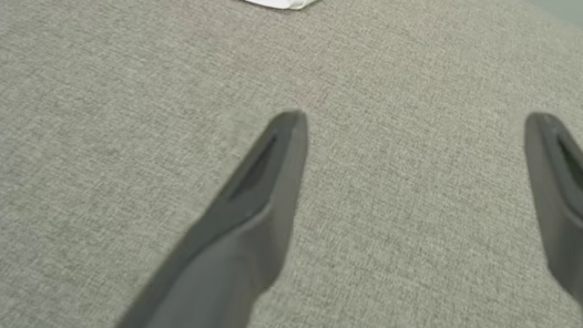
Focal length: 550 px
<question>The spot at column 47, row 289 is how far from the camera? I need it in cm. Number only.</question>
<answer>18.5</answer>
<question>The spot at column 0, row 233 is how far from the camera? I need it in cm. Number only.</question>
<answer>19.2</answer>
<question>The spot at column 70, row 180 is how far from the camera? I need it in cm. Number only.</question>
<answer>20.7</answer>
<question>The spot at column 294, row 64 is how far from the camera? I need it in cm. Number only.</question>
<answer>26.5</answer>
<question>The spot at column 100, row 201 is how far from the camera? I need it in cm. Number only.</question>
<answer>20.5</answer>
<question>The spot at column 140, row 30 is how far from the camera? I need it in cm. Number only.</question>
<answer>26.0</answer>
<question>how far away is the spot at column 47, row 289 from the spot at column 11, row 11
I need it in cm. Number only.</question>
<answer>13.3</answer>
